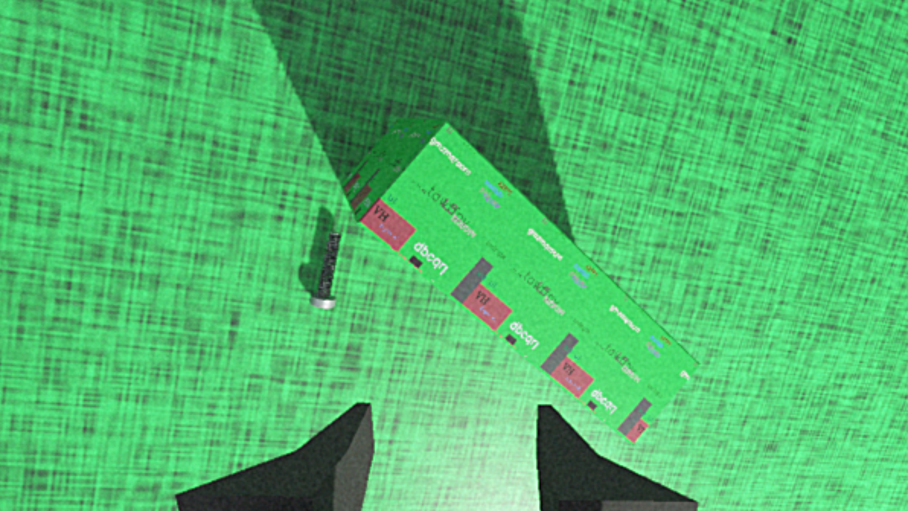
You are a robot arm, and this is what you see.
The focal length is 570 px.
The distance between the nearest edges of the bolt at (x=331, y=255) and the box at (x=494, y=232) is 2.1 centimetres.
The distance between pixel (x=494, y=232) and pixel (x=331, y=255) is 13.5 centimetres.
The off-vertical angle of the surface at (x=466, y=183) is 90°.
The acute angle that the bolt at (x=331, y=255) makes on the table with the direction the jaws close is 77°.
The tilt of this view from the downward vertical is 19°.
